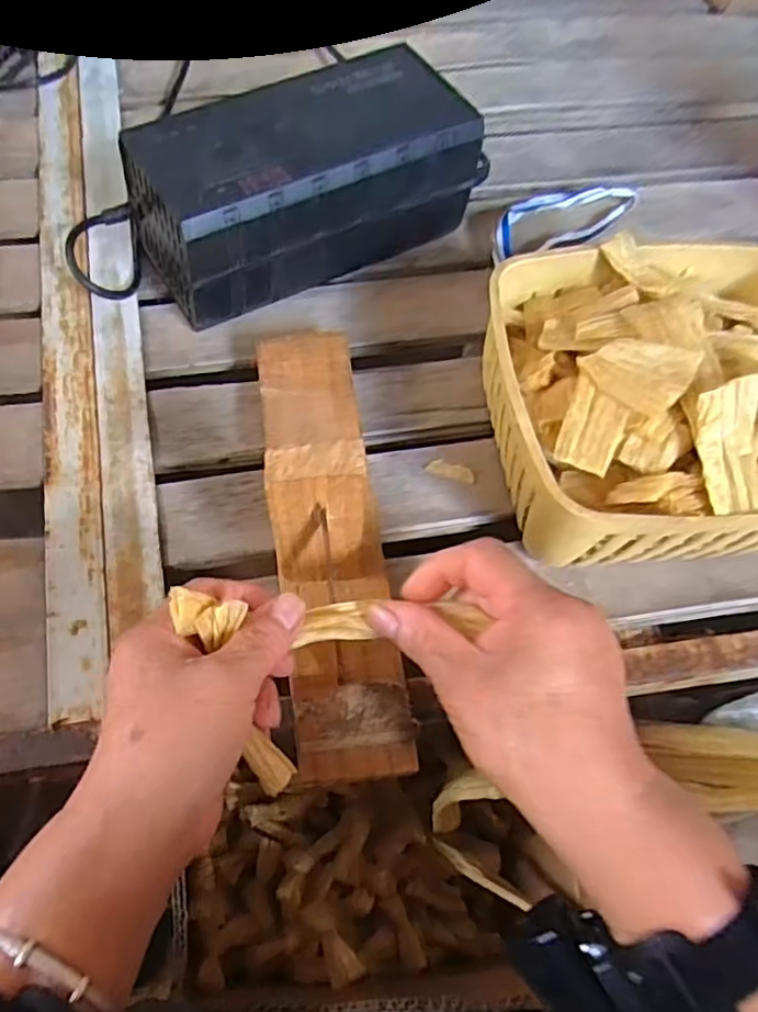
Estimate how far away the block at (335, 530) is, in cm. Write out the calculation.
Edges: (306, 331), (361, 782)
Actual size ≈ 23.4 cm
Size in the image = √((361 − 306)² + (782 − 331)²) = 454 px
Focal length ≈ 690 px
Depth = focal length × actual size / size in the image = 690 × 23.4 / 454 = 35.6 cm
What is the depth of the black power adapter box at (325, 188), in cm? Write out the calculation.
Edges: (138, 238), (483, 123)
Actual size ≈ 24.8 cm
Size in the image = √((483 − 138)² + (238 − 123)²) = 364 px
Depth = focal length × actual size / size in the image = 690 × 24.8 / 364 = 47.0 cm
